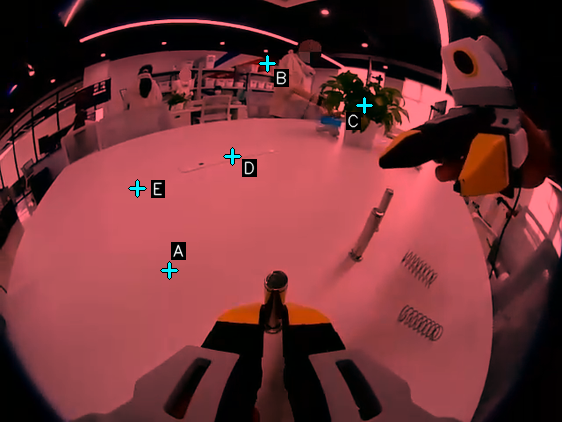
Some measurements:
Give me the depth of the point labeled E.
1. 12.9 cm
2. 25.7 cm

2

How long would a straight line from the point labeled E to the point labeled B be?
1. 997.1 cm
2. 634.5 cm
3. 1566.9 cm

2

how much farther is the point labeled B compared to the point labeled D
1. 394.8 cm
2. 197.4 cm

1

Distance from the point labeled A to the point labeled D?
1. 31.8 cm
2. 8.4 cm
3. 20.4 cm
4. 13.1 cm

1

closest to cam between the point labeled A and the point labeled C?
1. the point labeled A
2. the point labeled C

1

